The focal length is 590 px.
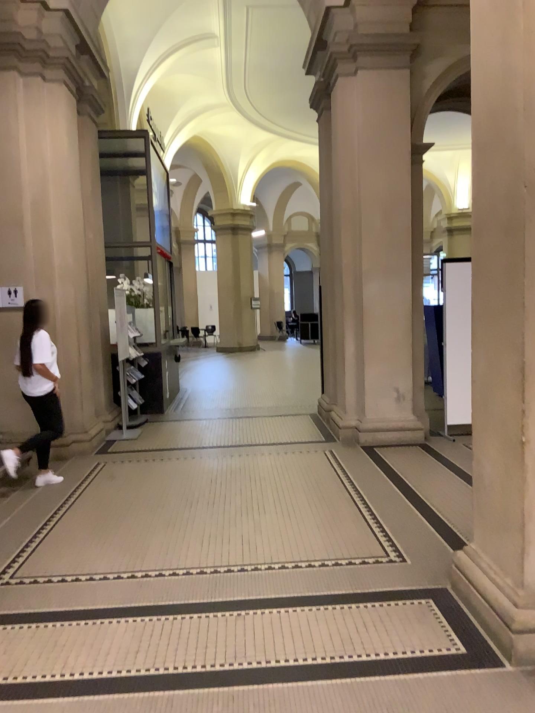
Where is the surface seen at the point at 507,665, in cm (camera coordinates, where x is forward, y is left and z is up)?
(249, -100, -131)

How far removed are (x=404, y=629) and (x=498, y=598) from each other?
462mm

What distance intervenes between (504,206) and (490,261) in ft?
0.82

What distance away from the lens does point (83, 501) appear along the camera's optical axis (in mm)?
4719

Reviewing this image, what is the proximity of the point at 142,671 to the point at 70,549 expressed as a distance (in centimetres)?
152

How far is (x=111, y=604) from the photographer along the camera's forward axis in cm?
312

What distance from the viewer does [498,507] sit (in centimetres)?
273

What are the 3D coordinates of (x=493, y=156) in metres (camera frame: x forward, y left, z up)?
(2.57, -0.97, 0.86)

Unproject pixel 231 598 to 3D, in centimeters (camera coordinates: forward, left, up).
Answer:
(313, 20, -129)

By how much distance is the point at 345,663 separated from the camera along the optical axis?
2.55 m

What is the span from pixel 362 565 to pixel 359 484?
1.44 meters

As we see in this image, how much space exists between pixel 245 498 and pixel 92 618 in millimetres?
1851

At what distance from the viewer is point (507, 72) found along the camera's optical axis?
2445mm

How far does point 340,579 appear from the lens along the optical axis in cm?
331

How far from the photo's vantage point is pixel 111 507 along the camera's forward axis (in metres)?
4.58

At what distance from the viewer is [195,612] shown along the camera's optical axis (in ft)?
9.88

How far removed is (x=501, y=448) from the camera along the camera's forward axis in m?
2.72
